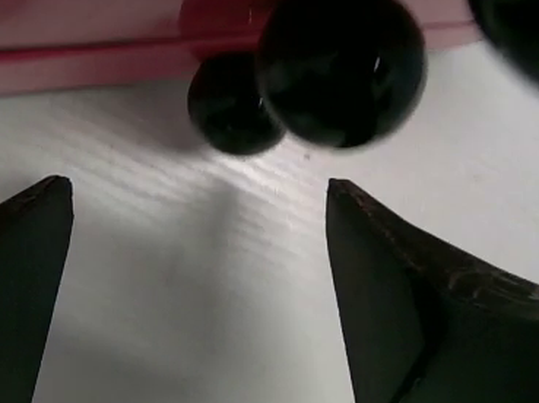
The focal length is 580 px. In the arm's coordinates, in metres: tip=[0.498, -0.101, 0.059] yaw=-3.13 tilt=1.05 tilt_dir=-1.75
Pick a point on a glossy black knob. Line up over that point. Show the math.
Glossy black knob: pixel (342, 51)
Going straight down, the gripper lands at: (160, 193)
Error right in the picture ≈ 0.004 m
Error up in the picture ≈ 0.021 m
Picture right, in the arm's axes = (cos(yaw), sin(yaw)) = (cos(-3.13), sin(-3.13)) = (-1.000, -0.012)
Picture up, in the arm's axes = (-sin(yaw), cos(yaw)) = (0.012, -1.000)
Move = error right × picture right + error up × picture up = 0.004 × (-1.000, -0.012) + 0.021 × (0.012, -1.000) = (-0.004, -0.021) m
New position = tip + move = (0.498, -0.101) + (-0.004, -0.021) = (0.494, -0.122) m
Distance to move = √((-0.004)² + (-0.021)²) = 0.021 m
Already lined up (within 0.02 m)? 0.021 ≥ 0.02, so no
